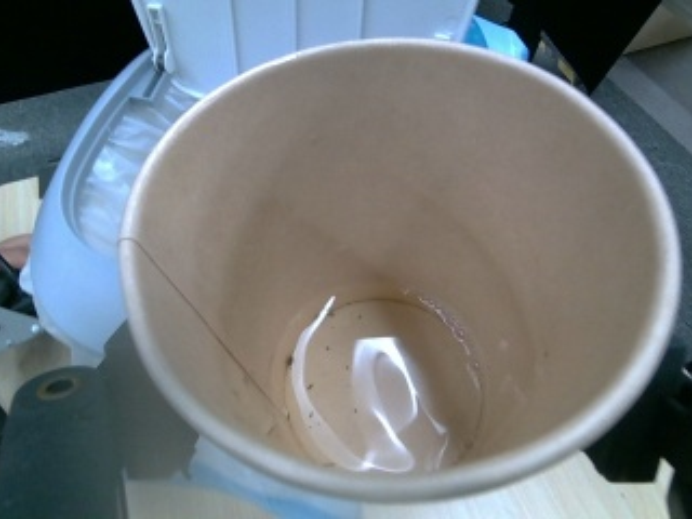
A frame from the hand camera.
Estimate the distance from the camera to the spot at (554, 498). (Unit: centimetres) A rough figure will do. Spell it out.
Answer:
Thirty-seven centimetres.
the spot at (621, 120) or the spot at (392, 141) nearer to camera
Answer:
The spot at (392, 141).
The spot at (554, 498) from the spot at (18, 228), distance, in centimetres? A rough figure will do. Spell it out.
Answer:
Fifty-seven centimetres.
What's the camera depth reading for the spot at (135, 143), in centimetres? A rough figure will do. Spell it out.
Answer:
Twenty-five centimetres.
Let me know the depth of the spot at (18, 228). (Unit: centimetres) A rough figure will do. Spell it out.
Answer:
Forty-eight centimetres.
Which is more close to camera, the spot at (664, 388) or the spot at (16, 139)?
Answer:
The spot at (664, 388).
Tell me the distance between the spot at (135, 143) and the spot at (621, 120). (Unit: centimetres) A rough figure will do. Spell it out.
Answer:
One hundred sixty-six centimetres.
